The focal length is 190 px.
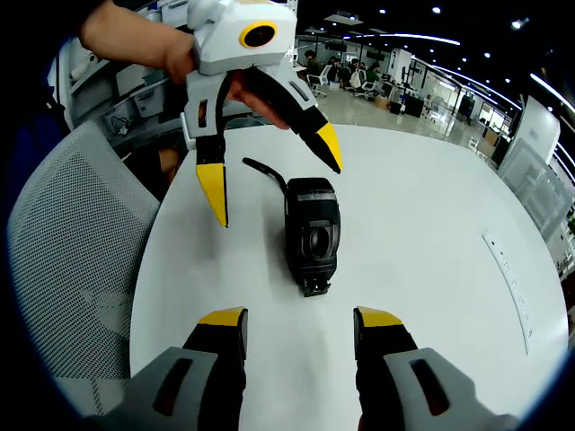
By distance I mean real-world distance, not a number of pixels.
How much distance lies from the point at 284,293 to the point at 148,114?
1.45m

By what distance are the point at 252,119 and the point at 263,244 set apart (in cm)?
136.0

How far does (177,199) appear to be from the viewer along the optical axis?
0.27 m

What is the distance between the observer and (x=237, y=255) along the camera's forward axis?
8.16 inches

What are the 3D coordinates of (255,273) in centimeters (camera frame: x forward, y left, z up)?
(19.4, 4.2, -5.6)

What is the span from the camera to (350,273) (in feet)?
0.65

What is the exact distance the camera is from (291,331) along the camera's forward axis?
15.5 centimetres

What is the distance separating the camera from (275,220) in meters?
0.24

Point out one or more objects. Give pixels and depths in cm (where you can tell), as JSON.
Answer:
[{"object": "tape measure", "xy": [311, 231], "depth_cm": 14.9}, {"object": "mesh chair", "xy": [67, 295]}]

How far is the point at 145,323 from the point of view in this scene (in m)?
0.14

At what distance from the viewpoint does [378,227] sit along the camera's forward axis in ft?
0.79

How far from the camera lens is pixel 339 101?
12.166ft

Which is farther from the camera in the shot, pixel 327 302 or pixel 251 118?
pixel 251 118

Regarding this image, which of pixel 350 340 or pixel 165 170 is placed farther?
pixel 165 170

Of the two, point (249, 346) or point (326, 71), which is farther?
point (326, 71)

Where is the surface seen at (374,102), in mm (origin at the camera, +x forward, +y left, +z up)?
(4039, -2095, 3115)

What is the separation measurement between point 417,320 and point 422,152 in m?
0.48

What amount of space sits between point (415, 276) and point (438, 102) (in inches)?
253.37
